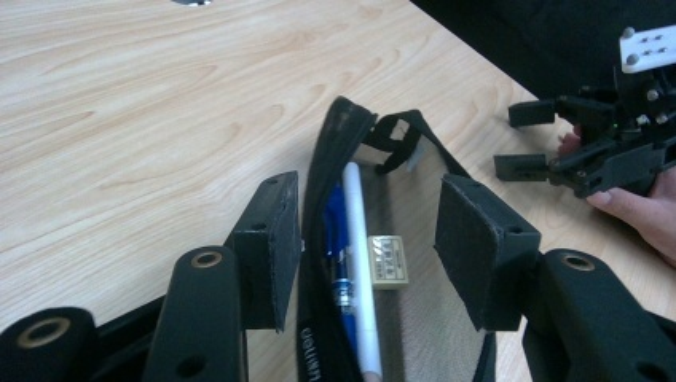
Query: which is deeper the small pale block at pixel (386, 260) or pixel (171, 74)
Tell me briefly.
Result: Probably pixel (171, 74).
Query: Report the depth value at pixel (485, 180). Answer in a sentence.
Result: It's roughly 30.1 cm from the lens.
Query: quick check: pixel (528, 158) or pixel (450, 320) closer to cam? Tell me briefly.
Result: Pixel (450, 320).
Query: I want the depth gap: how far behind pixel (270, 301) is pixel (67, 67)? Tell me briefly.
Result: By about 16.8 cm.
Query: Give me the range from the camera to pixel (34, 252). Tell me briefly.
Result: Maybe 17.7 cm.
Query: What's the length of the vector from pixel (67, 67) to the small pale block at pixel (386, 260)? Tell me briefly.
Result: About 26.1 cm apart.
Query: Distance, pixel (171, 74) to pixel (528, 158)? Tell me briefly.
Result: About 29.1 cm apart.
